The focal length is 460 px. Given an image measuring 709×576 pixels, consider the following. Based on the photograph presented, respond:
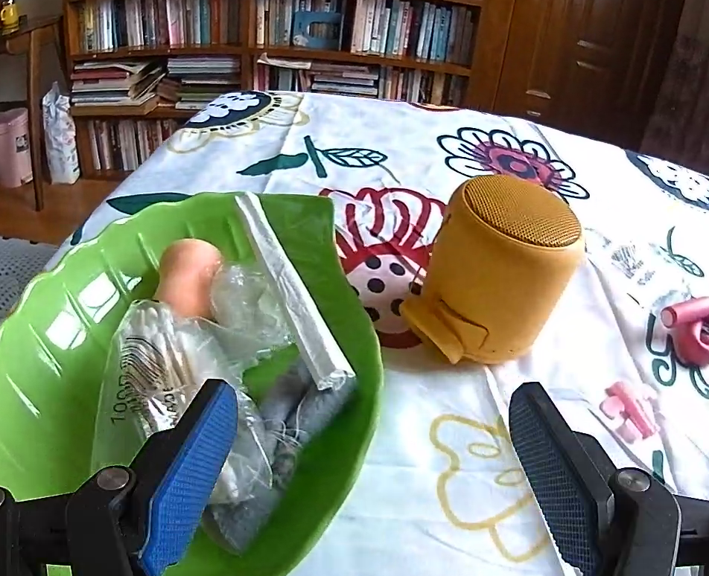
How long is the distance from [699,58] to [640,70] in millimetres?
350

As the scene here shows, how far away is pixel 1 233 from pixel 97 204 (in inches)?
17.25

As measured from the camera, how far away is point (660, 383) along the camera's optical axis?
9.04 inches

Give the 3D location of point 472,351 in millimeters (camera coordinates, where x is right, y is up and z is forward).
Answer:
(59, -32, 223)

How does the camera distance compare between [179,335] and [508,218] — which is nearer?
[179,335]

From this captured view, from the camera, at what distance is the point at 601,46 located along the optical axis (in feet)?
4.785

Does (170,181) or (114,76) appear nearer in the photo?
(170,181)

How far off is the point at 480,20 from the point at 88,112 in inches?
60.95

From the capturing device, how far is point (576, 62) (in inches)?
59.62

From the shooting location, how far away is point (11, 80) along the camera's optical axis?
1.657 metres

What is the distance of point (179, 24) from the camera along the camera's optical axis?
1.415m

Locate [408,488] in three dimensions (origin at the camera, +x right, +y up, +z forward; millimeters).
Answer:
(22, -86, 182)

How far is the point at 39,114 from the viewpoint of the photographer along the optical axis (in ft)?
4.652

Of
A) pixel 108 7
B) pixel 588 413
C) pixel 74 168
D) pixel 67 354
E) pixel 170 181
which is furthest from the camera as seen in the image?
pixel 74 168

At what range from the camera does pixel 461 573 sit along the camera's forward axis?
0.154 metres

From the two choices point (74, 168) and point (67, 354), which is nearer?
point (67, 354)

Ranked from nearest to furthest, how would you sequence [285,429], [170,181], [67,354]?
1. [285,429]
2. [67,354]
3. [170,181]

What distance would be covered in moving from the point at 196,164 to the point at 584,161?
402mm

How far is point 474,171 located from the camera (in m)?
0.399

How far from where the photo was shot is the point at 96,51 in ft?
4.722

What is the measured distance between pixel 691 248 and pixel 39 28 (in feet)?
6.581

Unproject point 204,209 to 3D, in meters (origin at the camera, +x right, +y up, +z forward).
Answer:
(-0.090, 0.046, 0.260)

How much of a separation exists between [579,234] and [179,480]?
19.2 centimetres
